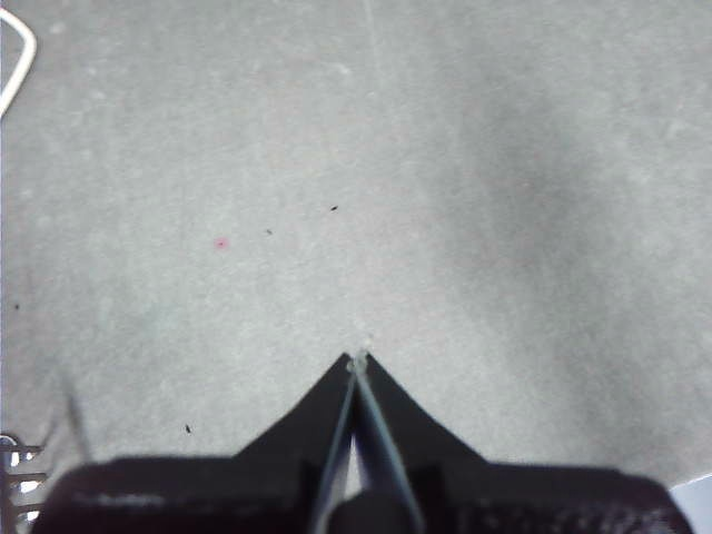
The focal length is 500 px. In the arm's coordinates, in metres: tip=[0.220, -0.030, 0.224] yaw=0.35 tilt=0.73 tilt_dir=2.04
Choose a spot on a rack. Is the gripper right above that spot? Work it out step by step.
Rack: pixel (17, 472)
Spot straight below the gripper: (394, 414)
Offset right in the picture ≈ -0.250 m
Offset up in the picture ≈ -0.040 m
Picture right, in the arm's axes = (cos(yaw), sin(yaw)) = (cos(0.35), sin(0.35)) = (0.939, 0.343)
Picture up, in the arm's axes = (-sin(yaw), cos(yaw)) = (-0.343, 0.939)
Move = offset right * picture right + offset up * picture up = -0.250 * (0.939, 0.343) + (-0.040) * (-0.343, 0.939) = (-0.221, -0.123) m
New position = tip + move = (0.220, -0.030) + (-0.221, -0.123) = (-0.001, -0.153) m
Length of the move = sqrt((-0.221)^2 + (-0.123)^2) = 0.253 m
Lined up (within 0.02 m)? 0.253 >= 0.02, so no
